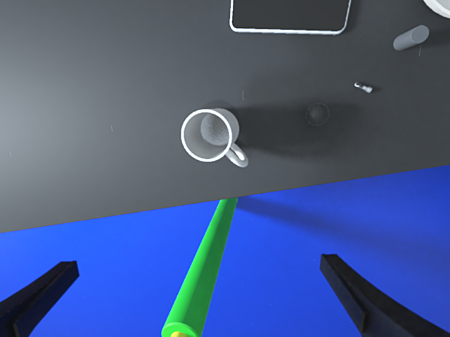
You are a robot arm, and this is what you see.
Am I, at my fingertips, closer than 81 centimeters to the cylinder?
yes
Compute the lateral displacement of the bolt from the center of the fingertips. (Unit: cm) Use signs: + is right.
+21.6
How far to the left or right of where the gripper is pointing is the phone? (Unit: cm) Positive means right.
+10.6
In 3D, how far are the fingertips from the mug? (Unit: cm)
30.1
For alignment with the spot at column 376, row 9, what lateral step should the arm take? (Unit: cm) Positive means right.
+21.9
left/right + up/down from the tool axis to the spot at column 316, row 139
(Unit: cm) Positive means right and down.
[+16.2, -2.2]
